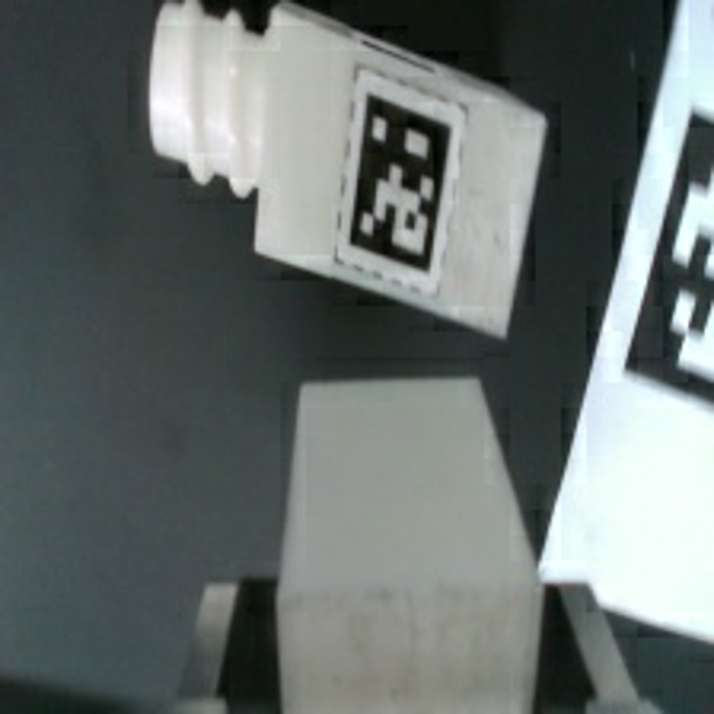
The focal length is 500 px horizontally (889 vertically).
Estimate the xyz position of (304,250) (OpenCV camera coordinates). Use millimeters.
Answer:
(-14, -14, 119)

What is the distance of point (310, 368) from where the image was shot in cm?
15.8

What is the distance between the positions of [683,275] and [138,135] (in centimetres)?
16.8

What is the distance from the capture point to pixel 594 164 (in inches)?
6.00

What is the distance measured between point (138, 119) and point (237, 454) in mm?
63

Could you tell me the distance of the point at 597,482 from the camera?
17.8 cm

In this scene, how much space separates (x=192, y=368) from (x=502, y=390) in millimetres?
99

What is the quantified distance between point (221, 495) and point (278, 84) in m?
0.084

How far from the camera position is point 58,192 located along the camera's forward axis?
14.0cm

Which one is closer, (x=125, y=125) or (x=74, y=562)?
(x=125, y=125)

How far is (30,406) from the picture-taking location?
0.152 m

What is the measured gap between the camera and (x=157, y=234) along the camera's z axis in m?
0.145

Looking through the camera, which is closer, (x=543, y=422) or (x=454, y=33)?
(x=454, y=33)

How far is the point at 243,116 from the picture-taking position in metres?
0.116

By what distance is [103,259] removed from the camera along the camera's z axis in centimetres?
14.5

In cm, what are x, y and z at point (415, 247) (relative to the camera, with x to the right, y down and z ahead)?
(1.3, -1.4, 12.2)

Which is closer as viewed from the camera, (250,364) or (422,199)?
(422,199)

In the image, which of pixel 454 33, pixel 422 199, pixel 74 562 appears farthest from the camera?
pixel 74 562

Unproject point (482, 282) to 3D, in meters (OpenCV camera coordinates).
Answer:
(0.030, -0.010, 0.124)

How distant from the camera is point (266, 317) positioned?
15.3cm

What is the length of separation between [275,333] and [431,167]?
60 mm

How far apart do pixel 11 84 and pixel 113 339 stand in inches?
1.79

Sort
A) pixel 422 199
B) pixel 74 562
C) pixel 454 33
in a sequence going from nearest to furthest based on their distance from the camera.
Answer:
pixel 422 199, pixel 454 33, pixel 74 562
